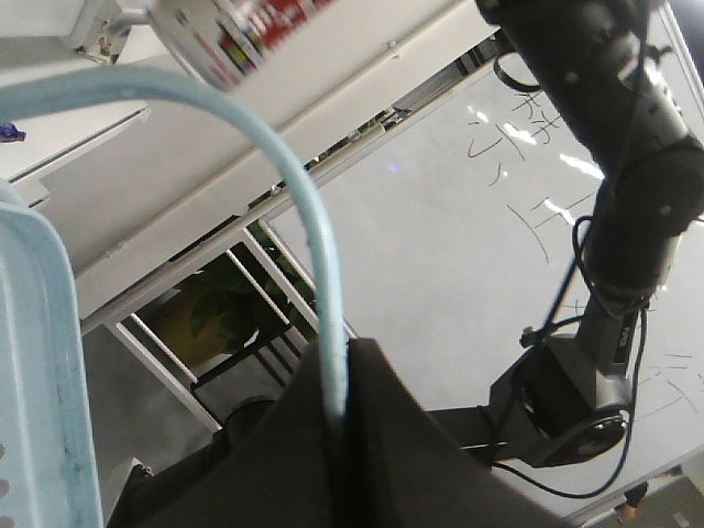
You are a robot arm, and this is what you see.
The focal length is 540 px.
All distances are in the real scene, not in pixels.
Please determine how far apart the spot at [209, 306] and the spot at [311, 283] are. ~0.63 m.
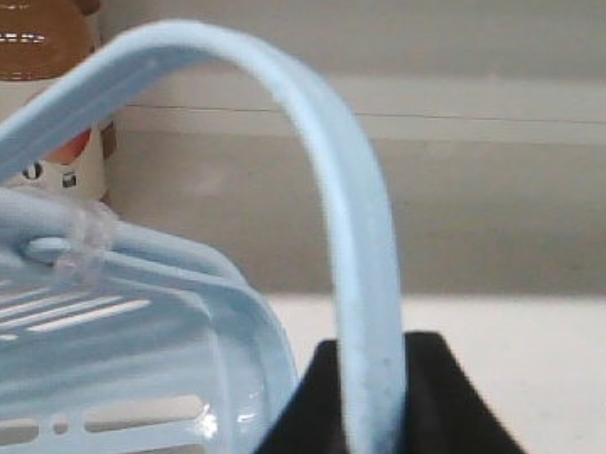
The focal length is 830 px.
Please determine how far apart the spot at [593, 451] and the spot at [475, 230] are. ~0.19 m.
